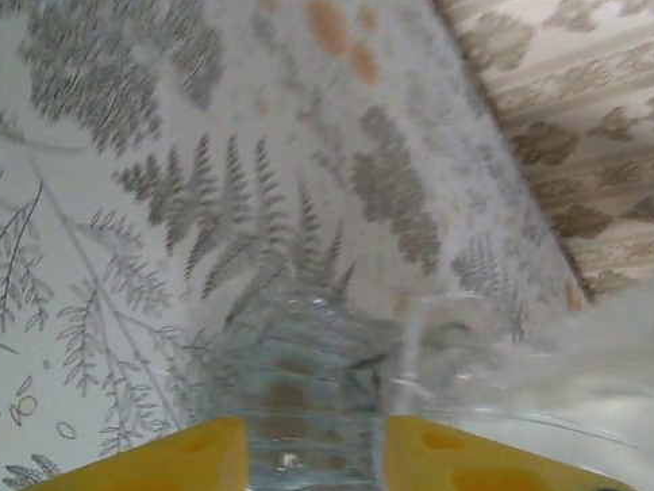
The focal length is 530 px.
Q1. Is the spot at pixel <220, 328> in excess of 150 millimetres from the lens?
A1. Yes

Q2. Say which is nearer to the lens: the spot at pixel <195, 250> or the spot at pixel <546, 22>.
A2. The spot at pixel <195, 250>

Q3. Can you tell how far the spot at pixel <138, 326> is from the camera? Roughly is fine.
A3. 204 millimetres

